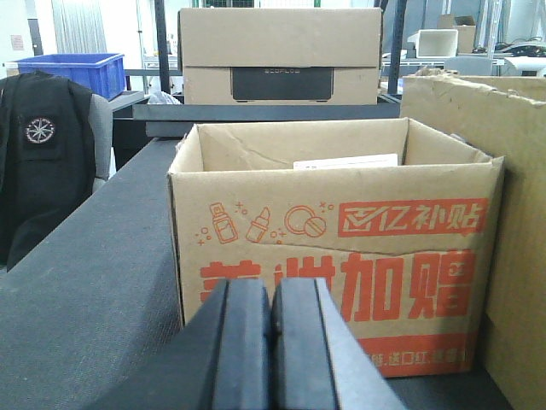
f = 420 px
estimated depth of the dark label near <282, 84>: 1.018 metres
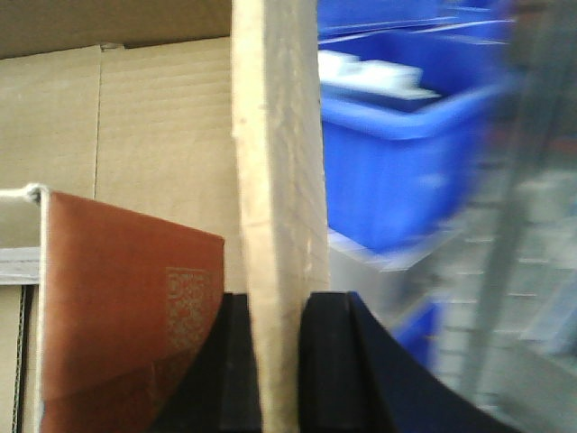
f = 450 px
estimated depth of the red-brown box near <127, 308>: 0.135 metres
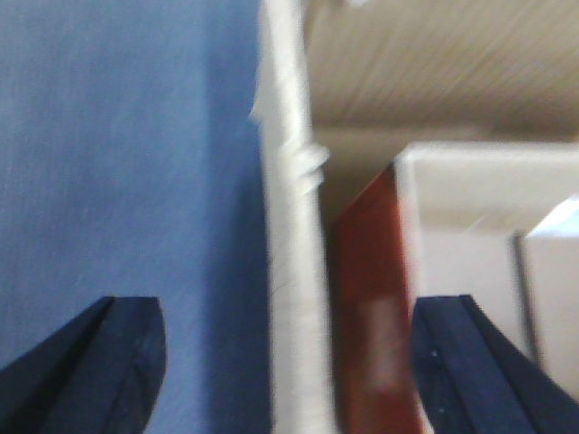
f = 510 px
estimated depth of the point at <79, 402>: 0.080 metres
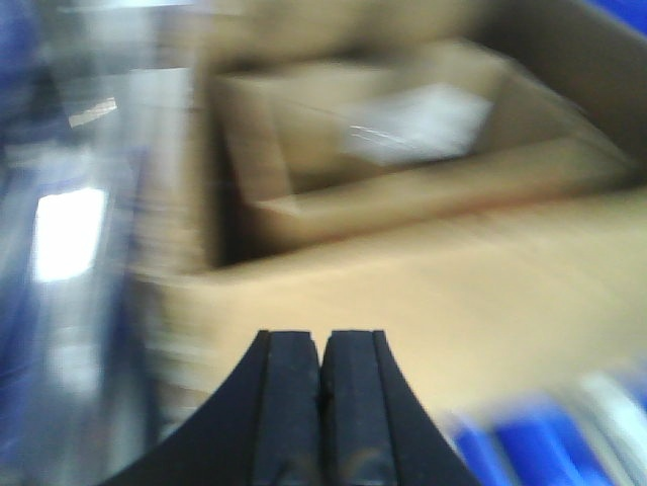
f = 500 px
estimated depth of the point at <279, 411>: 0.081 metres
